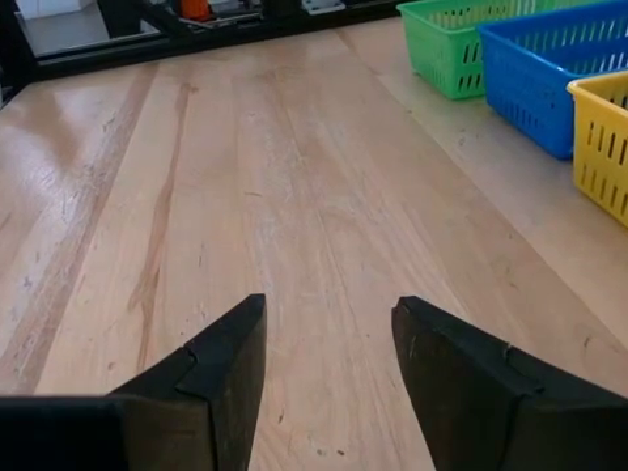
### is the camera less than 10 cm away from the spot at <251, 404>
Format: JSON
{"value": true}

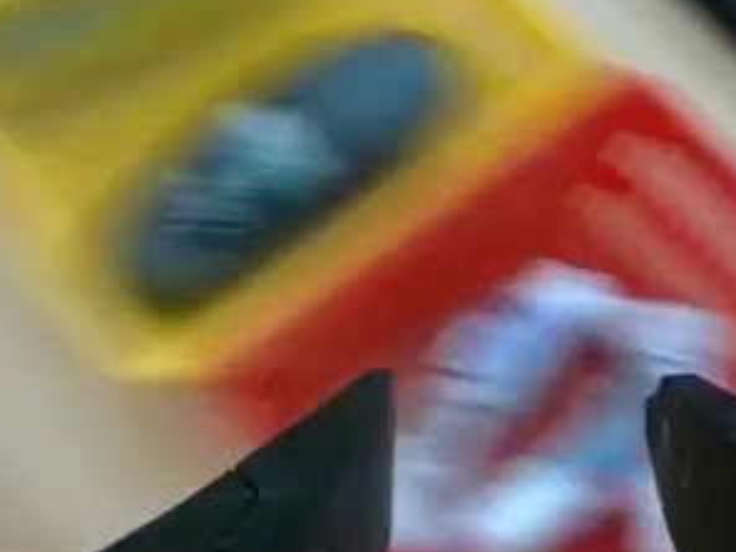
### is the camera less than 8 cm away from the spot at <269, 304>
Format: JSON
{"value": false}

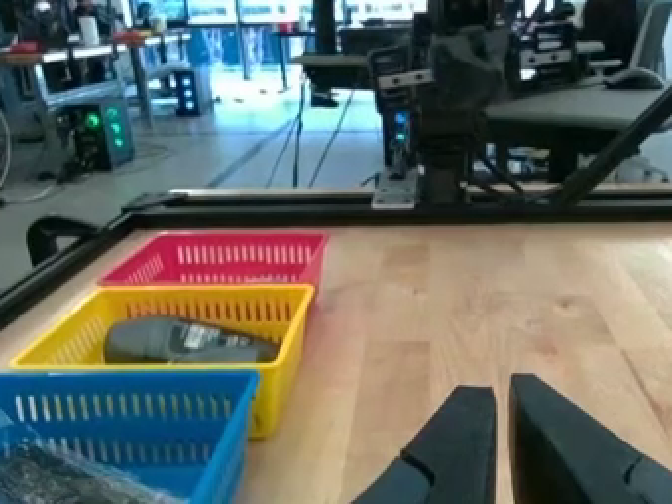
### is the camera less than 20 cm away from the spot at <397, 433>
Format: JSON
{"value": false}

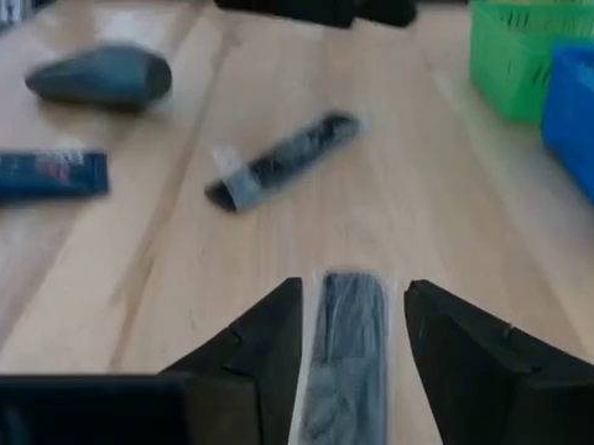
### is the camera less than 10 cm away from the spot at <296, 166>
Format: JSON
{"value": false}

